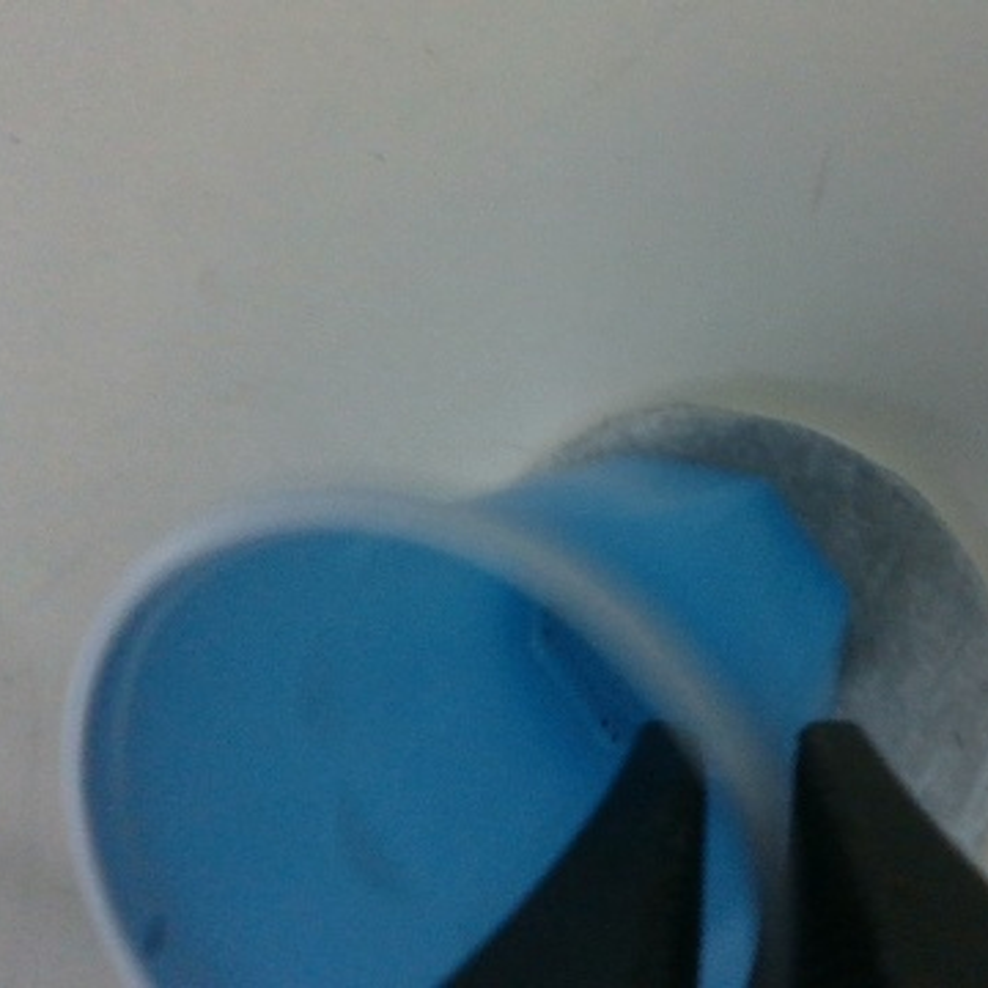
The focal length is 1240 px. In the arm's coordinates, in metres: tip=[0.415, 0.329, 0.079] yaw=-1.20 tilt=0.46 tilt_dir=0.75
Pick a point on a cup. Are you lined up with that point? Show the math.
Cup: at (429, 717)
Going straight down, the gripper lands at: (763, 795)
Error right in the picture ≈ -0.048 m
Error up in the picture ≈ 0.007 m
Picture right, in the arm's axes = (cos(yaw), sin(yaw)) = (cos(-1.20), sin(-1.20)) = (0.362, -0.932)
Picture up, in the arm's axes = (-sin(yaw), cos(yaw)) = (0.932, 0.362)
Move = error right * picture right + error up * picture up = -0.048 * (0.362, -0.932) + 0.007 * (0.932, 0.362) = (-0.011, 0.047) m
Goal = tip + move = (0.415, 0.329) + (-0.011, 0.047) = (0.404, 0.376) m
Distance to move = sqrt((-0.011)^2 + 0.047^2) = 0.048 m
Lined up (within 0.02 m)? 0.048 >= 0.02, so no
